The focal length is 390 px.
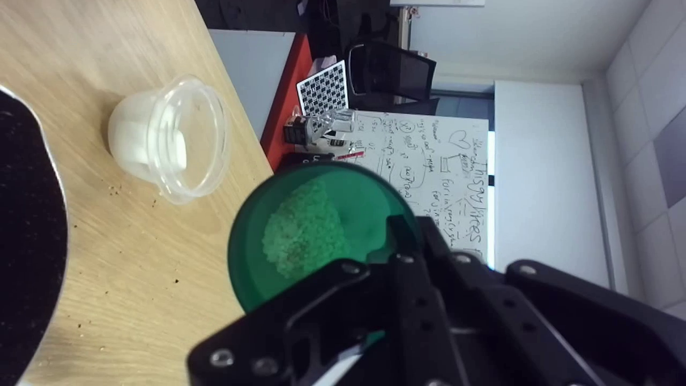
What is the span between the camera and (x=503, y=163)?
14.678ft

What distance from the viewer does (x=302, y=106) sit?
148.7 cm

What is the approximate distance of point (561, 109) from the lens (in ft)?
15.409

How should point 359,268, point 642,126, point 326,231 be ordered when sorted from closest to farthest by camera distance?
point 359,268 → point 326,231 → point 642,126

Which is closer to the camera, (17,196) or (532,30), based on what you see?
(17,196)

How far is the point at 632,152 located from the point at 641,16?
1.342 meters

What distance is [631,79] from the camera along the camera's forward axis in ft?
13.479

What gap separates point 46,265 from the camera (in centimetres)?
19.1

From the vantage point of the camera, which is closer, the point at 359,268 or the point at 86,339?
the point at 359,268

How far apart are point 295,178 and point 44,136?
4.24 inches

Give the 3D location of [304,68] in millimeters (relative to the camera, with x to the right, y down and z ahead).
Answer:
(-150, -492, 1528)

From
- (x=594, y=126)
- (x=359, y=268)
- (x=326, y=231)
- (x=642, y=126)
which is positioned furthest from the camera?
(x=594, y=126)

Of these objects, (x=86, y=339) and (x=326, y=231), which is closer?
(x=326, y=231)

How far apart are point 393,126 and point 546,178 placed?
10.634ft

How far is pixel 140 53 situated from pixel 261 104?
1039 mm

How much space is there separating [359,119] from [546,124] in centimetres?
366.1

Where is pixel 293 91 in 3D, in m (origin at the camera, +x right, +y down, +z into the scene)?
(-0.176, -0.368, 1.406)

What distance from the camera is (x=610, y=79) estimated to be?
4530 mm

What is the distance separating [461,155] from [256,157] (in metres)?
1.296

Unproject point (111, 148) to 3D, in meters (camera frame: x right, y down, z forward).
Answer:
(-0.180, -0.036, 0.306)

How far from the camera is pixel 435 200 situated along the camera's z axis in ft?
5.264

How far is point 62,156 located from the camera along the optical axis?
0.892ft

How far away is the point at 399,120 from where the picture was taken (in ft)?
5.988
